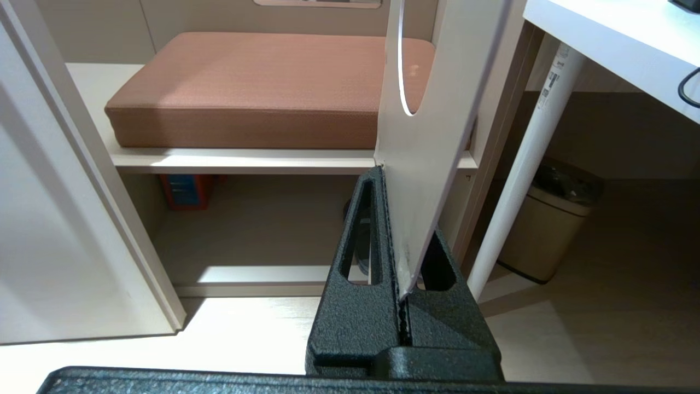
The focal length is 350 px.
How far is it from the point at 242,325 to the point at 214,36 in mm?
746

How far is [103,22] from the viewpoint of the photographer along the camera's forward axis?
37.71 inches

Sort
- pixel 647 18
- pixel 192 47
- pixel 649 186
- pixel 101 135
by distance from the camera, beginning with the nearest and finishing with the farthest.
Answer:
pixel 647 18, pixel 101 135, pixel 192 47, pixel 649 186

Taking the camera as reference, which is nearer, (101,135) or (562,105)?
(562,105)

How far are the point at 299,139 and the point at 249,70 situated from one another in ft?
0.694

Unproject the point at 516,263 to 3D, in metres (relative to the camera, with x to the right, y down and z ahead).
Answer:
(0.478, 0.188, 1.015)

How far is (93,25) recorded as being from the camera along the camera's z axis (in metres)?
0.961

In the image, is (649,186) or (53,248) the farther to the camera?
(649,186)

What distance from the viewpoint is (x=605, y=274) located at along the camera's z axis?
1050 millimetres

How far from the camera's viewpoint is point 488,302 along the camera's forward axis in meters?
0.950

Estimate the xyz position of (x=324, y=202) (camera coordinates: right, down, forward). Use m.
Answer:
(-0.083, 0.012, 1.120)

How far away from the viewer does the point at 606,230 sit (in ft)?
3.883

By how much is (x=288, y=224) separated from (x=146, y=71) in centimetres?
52.5

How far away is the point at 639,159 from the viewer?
1398 mm

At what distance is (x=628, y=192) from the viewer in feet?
4.396

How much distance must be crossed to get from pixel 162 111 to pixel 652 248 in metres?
1.459

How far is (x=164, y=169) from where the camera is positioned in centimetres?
66.3

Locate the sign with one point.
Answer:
(424, 137)
